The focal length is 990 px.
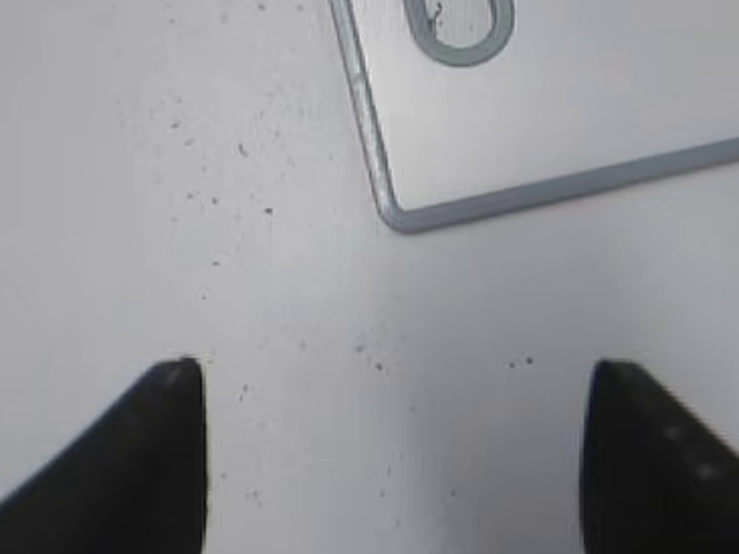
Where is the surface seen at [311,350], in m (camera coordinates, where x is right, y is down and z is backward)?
(-0.021, 0.027, -0.373)

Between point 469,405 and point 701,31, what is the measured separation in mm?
162

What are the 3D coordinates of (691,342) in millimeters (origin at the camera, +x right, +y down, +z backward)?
(118, 24, -369)

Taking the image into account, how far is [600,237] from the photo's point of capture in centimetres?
37.0

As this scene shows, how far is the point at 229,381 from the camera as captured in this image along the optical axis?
1.227 ft

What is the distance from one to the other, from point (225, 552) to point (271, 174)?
13.8 centimetres

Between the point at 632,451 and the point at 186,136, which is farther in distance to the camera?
the point at 186,136

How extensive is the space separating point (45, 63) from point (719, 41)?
25.3 centimetres

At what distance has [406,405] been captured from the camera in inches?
14.67

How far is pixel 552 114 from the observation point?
363 mm

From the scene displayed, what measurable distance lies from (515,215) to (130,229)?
0.14 m

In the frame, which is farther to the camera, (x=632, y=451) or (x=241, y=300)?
(x=241, y=300)

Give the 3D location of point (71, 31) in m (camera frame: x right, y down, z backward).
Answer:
(-0.114, -0.094, -0.373)

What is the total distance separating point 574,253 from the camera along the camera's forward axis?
0.37 metres

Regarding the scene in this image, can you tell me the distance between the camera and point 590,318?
37.0 cm

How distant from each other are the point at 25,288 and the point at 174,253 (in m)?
0.06

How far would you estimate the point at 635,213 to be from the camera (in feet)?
1.21

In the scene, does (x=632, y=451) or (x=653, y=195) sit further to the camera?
(x=653, y=195)

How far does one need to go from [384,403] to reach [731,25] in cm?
18.9

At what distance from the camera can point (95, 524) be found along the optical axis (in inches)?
3.32

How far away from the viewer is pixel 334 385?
0.37 m
